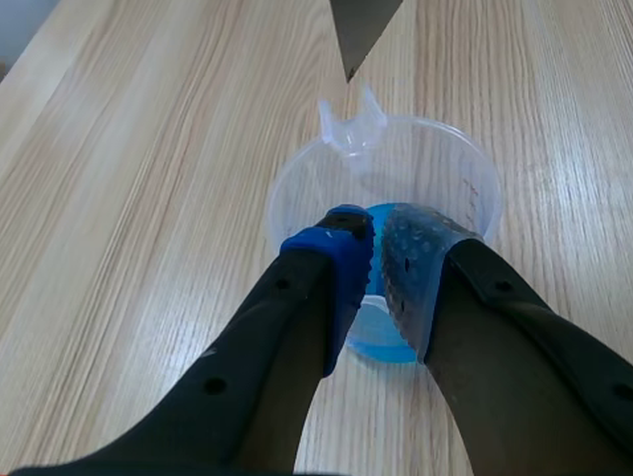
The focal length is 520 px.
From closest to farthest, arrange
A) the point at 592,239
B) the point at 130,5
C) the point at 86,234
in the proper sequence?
the point at 592,239 → the point at 86,234 → the point at 130,5

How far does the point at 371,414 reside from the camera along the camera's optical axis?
0.24 m

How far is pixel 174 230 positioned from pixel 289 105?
0.422 feet

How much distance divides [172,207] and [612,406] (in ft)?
1.07

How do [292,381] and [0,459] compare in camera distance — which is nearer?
[292,381]

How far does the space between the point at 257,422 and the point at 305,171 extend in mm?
175

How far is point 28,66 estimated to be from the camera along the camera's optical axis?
52.5 centimetres

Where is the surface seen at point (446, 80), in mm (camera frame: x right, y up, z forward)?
(93, 112, 368)

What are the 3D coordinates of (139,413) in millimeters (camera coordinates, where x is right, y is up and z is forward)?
(-92, -91, 271)

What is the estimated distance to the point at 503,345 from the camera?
8.2cm

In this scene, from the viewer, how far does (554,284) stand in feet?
0.85

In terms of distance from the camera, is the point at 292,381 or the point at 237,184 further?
the point at 237,184

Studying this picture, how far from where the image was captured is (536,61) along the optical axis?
0.36 m

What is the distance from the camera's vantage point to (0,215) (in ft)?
1.29

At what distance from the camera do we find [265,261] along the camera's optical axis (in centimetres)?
31.1

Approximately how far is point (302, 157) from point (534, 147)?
0.538 ft

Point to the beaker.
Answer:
[437, 153]

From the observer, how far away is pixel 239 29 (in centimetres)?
47.4
